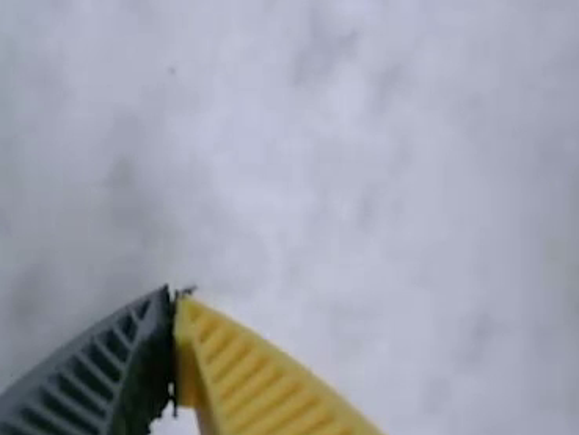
### Find the depth of the spot at (484, 394).
13.6 cm

### How far away does the spot at (338, 143) sit from the point where this was shot?
12.9 cm

### How much more depth does the spot at (407, 91) have than the spot at (345, 418)?
2.9 cm

### Tell me how far into the scene the spot at (454, 175) sits, measured from the camera.
13.0 cm

### Tell me how far into the scene the spot at (261, 230) sits, measured from the camera.
13.0 cm

### Range to the spot at (181, 38)?
12.5 cm

### Distance from the spot at (261, 230) to the spot at (484, 394)?
5.0 cm

